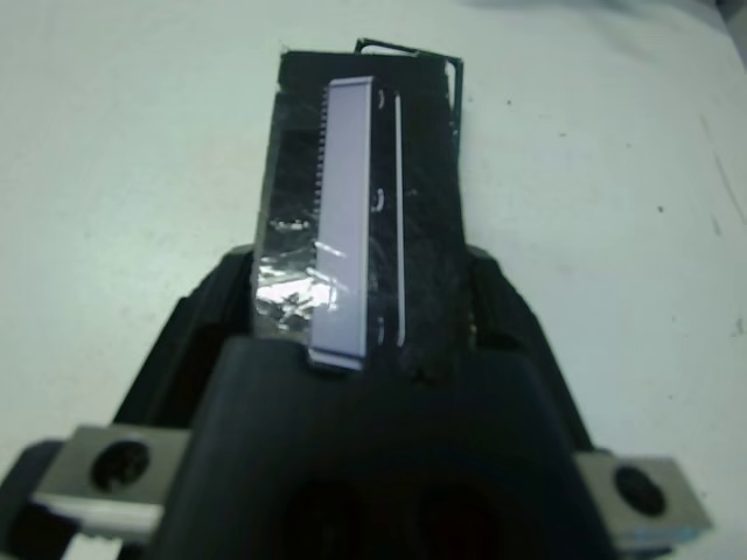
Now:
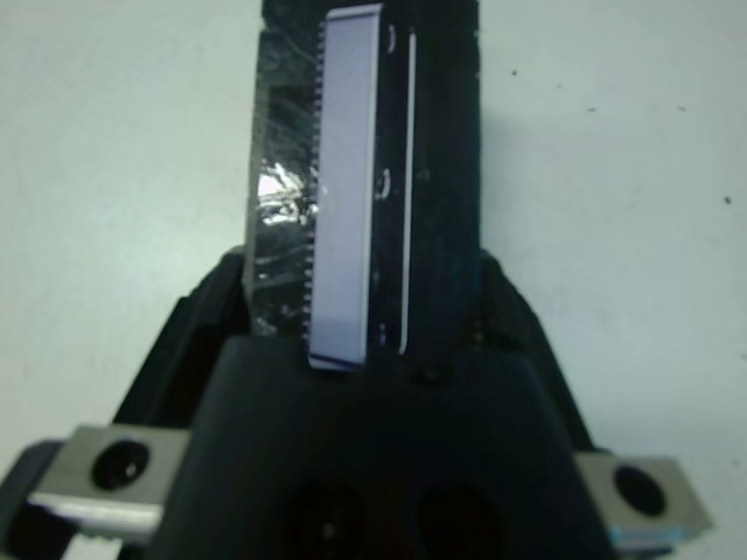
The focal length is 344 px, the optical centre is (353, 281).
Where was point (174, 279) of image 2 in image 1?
[246, 182]
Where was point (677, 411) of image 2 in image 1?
[618, 343]
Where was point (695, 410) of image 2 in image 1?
[633, 345]
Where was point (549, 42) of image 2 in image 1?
[535, 90]
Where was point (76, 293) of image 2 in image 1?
[168, 177]
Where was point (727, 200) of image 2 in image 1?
[660, 209]
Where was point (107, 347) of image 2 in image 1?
[185, 217]
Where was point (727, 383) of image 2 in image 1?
[660, 332]
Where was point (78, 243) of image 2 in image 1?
[177, 145]
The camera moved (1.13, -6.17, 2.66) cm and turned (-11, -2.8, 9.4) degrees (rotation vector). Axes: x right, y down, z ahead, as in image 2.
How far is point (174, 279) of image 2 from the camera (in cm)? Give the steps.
In image 1: (246, 182)
Lens distortion: small
With the camera's turn undone = (246, 182) rotated by (11, 2.8, -9.4) degrees = (236, 127)
Parallax in y = 127 − 279 = -152 px
Pixels from centre = 127 − 281 = -154 px
Depth = (focal length × move down − pixels from centre × move ahead) ÷ parallax = (344 × (-6.17) − (-154) × 2.66) ÷ (-152) = (-2122.48 − (-409.64)) ÷ (-152) = -1712.84 ÷ (-152) = 11.3 cm
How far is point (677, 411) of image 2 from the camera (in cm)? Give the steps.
In image 1: (618, 343)
Lens distortion: too large to triangulate
Depth by eye ≈ 10.8 cm
